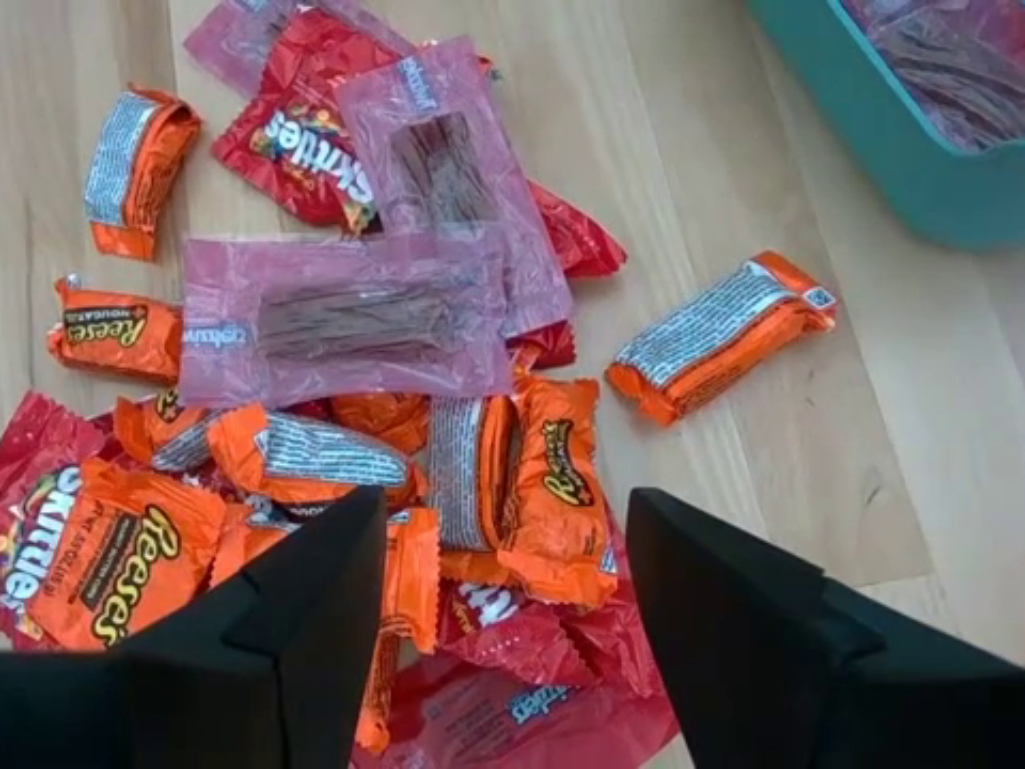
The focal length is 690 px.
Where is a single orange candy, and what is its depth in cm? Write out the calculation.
Location: (718, 330)
Edges: (621, 394), (815, 278)
Size in the image = sqrt((815 - 621)**2 + (394 - 278)**2) = 226 px
Physical size ~ 7.9 cm
Depth = focal length * physical size / size in the image = 690 * 7.9 / 226 = 24.1 cm
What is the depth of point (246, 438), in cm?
22.3
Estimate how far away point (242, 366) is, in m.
0.23
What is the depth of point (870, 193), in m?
0.25
